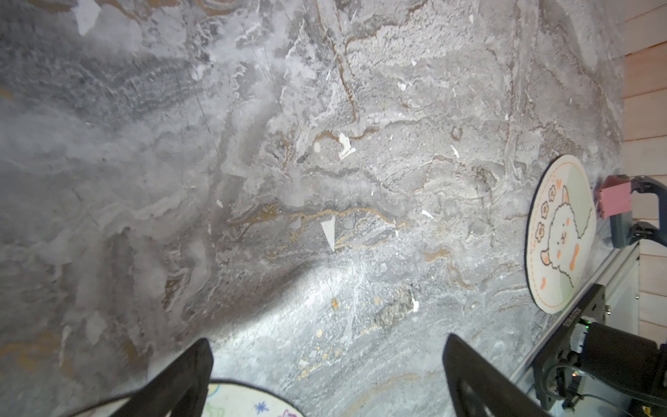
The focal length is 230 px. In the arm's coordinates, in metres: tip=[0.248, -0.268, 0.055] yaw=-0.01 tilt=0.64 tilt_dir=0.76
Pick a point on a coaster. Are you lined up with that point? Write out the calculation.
Coaster: pixel (561, 223)
Spot straight below the gripper: (294, 306)
Gap right in the picture ≈ 0.336 m
Gap up in the picture ≈ 0.029 m
Picture right, in the arm's axes = (cos(yaw), sin(yaw)) = (cos(-0.01), sin(-0.01)) = (1.000, -0.010)
Picture up, in the arm's axes = (-sin(yaw), cos(yaw)) = (0.010, 1.000)
Move = gap right × picture right + gap up × picture up = 0.336 × (1.000, -0.010) + 0.029 × (0.010, 1.000) = (0.336, 0.026) m
New position = tip + move = (0.248, -0.268) + (0.336, 0.026) = (0.584, -0.242) m
Length of the move = √(0.336² + 0.026²) = 0.337 m
Lined up (within 0.02 m)? 0.337 ≥ 0.02, so no
